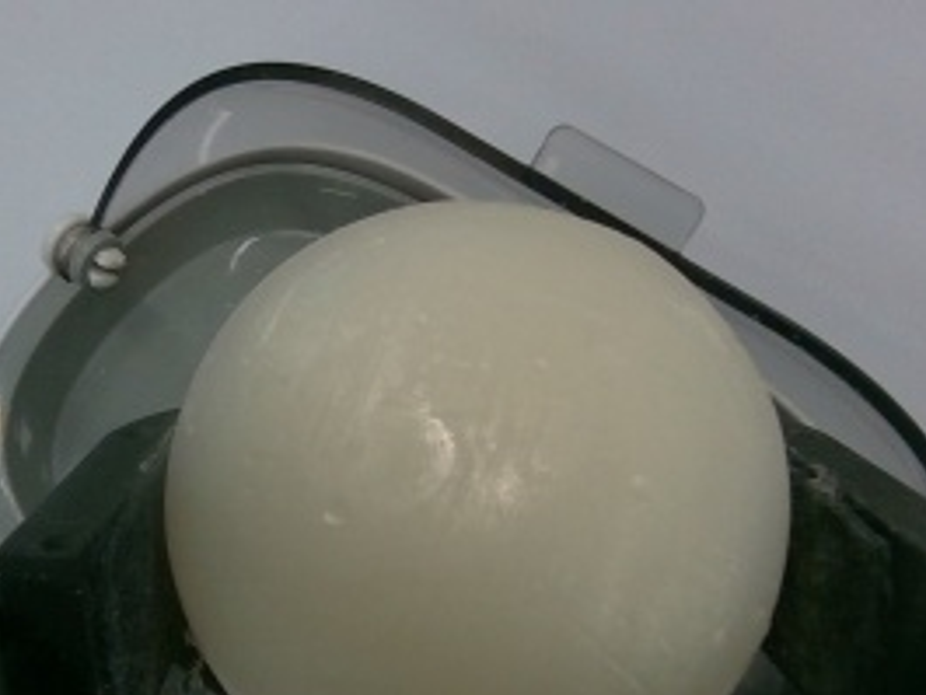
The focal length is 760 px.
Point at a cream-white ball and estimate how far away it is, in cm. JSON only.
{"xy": [476, 483], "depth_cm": 6.9}
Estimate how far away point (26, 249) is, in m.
0.16
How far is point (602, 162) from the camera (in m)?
0.08
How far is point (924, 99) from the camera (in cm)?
15.3
